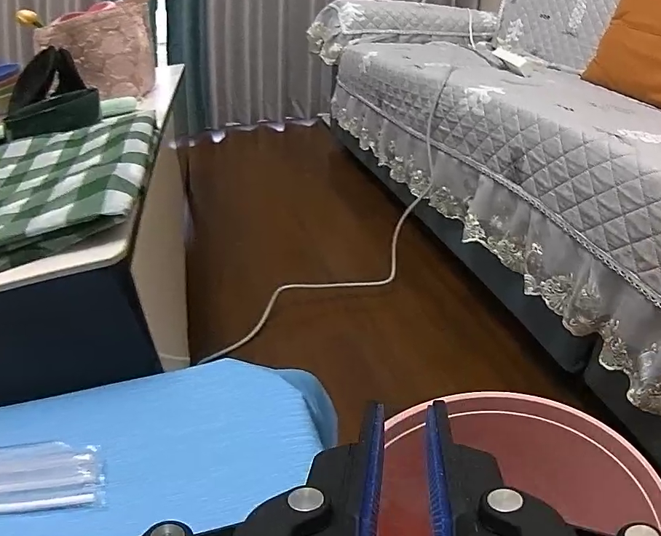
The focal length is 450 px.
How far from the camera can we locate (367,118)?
1.25m

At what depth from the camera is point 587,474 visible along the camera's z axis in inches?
11.15

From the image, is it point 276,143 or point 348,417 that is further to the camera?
point 276,143

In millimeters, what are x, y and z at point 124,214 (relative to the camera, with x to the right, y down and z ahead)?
(-128, -34, 255)

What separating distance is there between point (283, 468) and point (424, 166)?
31.97 inches

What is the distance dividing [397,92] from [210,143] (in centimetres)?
109.0

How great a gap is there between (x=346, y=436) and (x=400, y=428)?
329 millimetres

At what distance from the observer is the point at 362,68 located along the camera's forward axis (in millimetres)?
1235

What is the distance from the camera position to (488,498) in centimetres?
6.7

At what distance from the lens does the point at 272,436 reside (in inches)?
10.07

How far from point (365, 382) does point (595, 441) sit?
43.8 cm

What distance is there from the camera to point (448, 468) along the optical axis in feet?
0.27

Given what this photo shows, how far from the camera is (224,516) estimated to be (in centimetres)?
21.0

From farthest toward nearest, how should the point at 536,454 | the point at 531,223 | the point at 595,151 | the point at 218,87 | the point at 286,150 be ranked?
the point at 218,87 → the point at 286,150 → the point at 531,223 → the point at 595,151 → the point at 536,454

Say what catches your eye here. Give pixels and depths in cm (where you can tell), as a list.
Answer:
- clear plastic sleeve (42,476)
- white cable (333,286)
- pink bin (552,417): 30.1 cm
- blue table (115,410): 26.9 cm
- cabinet (42,294): 24.1 cm

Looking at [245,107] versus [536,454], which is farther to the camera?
[245,107]

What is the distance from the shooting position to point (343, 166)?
60.05 inches

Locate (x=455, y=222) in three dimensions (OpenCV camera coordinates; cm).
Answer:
(24.8, -9.3, 87.3)
